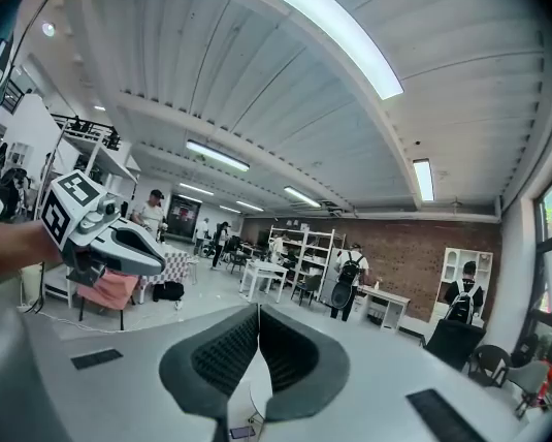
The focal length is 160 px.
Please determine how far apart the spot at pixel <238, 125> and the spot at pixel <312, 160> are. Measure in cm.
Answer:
Roughly 156 centimetres.
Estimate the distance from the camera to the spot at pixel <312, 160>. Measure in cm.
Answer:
About 307 centimetres from the camera.
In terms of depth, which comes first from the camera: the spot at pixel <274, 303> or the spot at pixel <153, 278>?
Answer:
Going with the spot at pixel <153, 278>.
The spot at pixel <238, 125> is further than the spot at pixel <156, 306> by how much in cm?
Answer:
That's about 63 centimetres.
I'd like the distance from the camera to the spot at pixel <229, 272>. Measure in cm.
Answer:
Estimated at 516 centimetres.
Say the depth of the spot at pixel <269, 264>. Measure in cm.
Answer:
Looks like 381 centimetres.
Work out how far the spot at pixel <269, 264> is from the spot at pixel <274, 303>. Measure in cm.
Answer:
~93 centimetres
